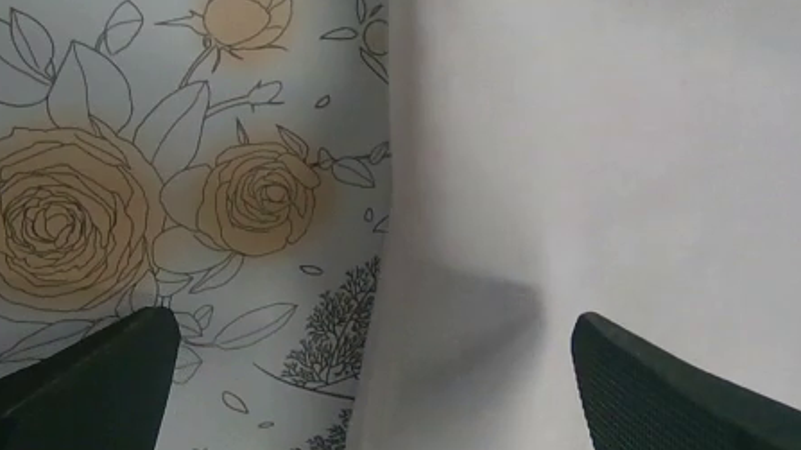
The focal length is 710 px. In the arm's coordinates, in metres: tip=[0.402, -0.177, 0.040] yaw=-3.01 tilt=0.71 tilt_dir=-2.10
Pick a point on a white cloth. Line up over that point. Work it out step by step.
White cloth: at (678, 70)
Spot straight below the gripper: (324, 289)
Error right in the picture ~ 0.087 m
Error up in the picture ~ 0.049 m
Picture right, in the arm's axes = (cos(yaw), sin(yaw)) = (cos(-3.01), sin(-3.01)) = (-0.991, -0.131)
Picture up, in the arm's axes = (-sin(yaw), cos(yaw)) = (0.131, -0.991)
Move = error right * picture right + error up * picture up = 0.087 * (-0.991, -0.131) + 0.049 * (0.131, -0.991) = (-0.080, -0.060) m
Goal = tip + move = (0.402, -0.177) + (-0.080, -0.060) = (0.322, -0.237) m
Distance to move = sqrt((-0.080)**2 + (-0.060)**2) = 0.100 m
Already lined up (within 0.02 m)? 0.100 >= 0.02, so no
